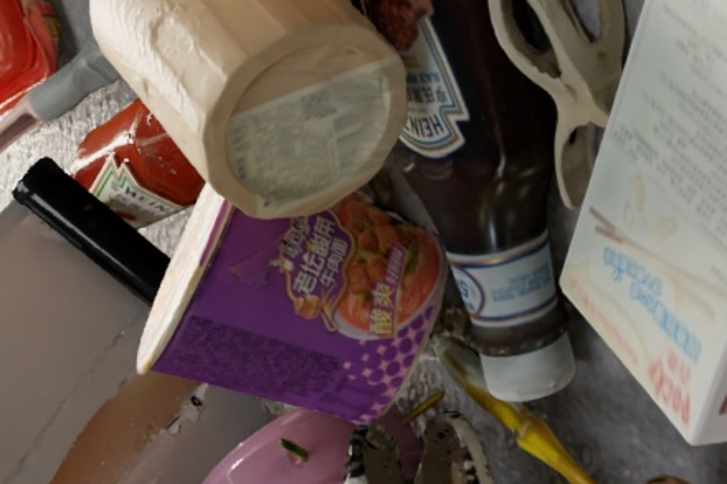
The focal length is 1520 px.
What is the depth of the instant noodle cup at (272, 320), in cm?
61.6
